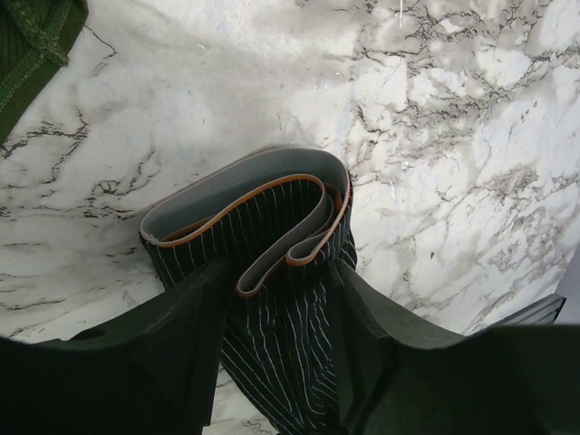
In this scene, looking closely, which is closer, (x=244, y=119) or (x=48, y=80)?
(x=48, y=80)

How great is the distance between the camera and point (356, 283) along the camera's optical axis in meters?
0.110

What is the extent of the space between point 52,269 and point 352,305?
0.114 metres

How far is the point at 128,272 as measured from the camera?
151mm

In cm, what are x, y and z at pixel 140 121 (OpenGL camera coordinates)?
(-5.6, 3.7, -13.0)

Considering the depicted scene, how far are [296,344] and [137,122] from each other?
0.390 ft

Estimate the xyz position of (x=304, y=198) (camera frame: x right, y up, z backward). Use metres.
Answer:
(0.005, 0.011, -0.165)

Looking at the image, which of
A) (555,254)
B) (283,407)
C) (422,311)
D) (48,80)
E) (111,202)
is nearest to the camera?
(48,80)

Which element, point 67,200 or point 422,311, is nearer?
point 67,200

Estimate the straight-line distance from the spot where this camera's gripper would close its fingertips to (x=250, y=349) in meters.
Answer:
0.046

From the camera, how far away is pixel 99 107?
0.396 ft

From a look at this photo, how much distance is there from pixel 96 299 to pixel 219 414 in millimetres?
124

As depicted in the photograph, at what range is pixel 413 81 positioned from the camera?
0.670 ft

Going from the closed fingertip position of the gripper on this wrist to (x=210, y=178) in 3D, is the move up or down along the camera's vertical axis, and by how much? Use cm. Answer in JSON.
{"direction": "up", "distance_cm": 3.7}

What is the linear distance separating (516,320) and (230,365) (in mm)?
532

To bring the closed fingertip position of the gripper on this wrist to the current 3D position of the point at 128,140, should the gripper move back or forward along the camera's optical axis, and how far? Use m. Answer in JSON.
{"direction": "back", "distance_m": 0.019}

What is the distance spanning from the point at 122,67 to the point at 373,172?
14.6cm

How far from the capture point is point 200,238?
0.140 meters

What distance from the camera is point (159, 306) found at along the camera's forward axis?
91 mm

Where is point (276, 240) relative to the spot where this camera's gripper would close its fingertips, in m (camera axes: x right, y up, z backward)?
(-0.001, 0.010, -0.016)

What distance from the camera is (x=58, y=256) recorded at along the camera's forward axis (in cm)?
13.2

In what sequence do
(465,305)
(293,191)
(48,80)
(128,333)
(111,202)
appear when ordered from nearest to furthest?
(128,333) → (48,80) → (111,202) → (293,191) → (465,305)

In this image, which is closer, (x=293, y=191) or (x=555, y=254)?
(x=293, y=191)

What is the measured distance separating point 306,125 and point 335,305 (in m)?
0.093

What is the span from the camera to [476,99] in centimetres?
24.8

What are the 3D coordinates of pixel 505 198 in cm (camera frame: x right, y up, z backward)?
(20.6, 2.3, -34.3)

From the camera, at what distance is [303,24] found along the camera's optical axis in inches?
5.96
